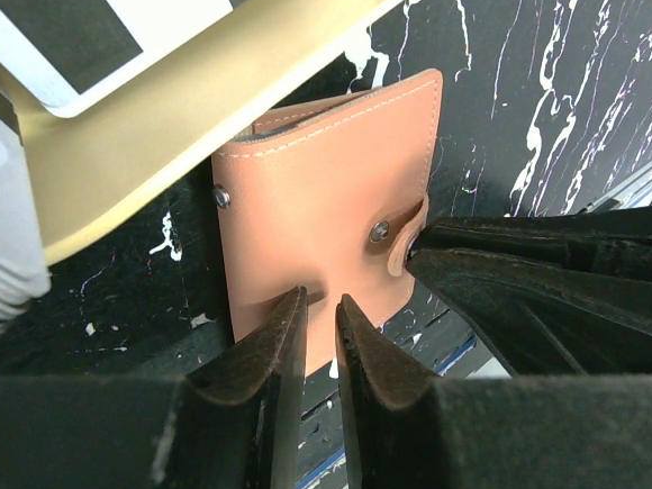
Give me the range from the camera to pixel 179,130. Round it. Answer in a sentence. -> Pixel 179,130 is at a depth of 7 cm.
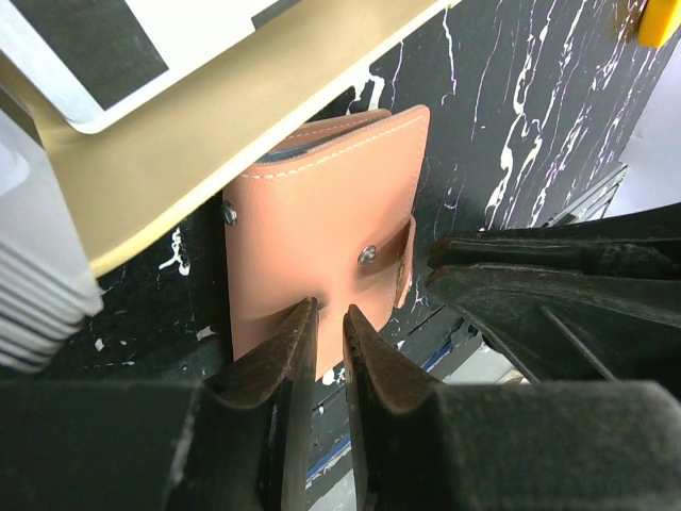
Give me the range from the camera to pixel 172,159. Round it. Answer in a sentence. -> Pixel 172,159 is at a depth of 6 cm.
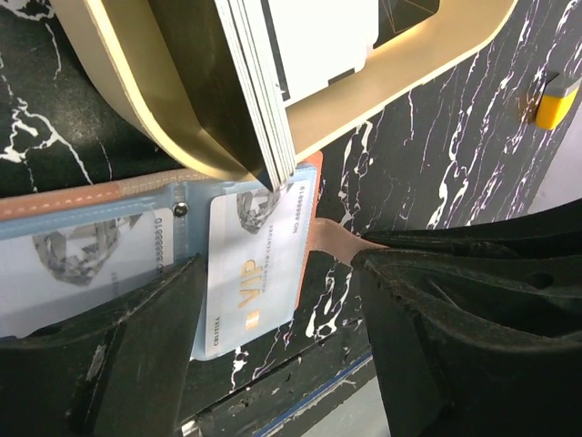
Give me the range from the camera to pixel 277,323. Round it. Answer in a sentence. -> Pixel 277,323 is at a depth of 21 cm.
